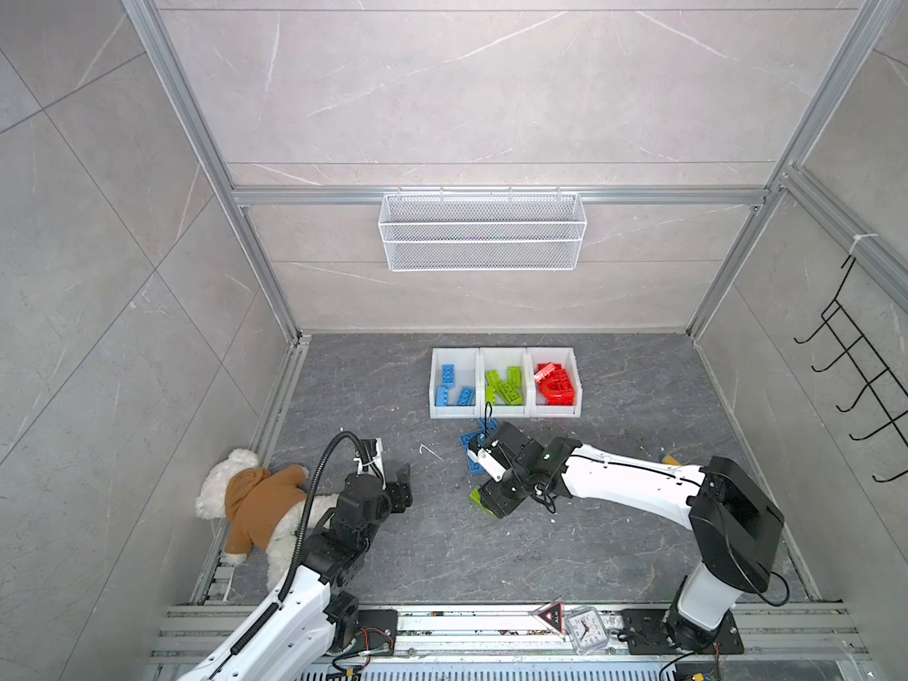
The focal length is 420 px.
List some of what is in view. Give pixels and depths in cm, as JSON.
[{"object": "white wire mesh basket", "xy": [546, 237], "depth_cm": 90.0}]
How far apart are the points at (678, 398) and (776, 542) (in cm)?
65.8
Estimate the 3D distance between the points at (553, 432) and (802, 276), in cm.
61.5
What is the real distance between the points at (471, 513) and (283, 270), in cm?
78.1
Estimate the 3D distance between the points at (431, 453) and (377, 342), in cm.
39.9
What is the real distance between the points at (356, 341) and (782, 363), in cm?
106.8
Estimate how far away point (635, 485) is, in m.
0.526
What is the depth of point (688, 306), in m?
1.210
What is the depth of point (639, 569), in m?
0.824
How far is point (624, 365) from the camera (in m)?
1.158
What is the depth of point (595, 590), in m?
0.802
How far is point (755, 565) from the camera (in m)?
0.448
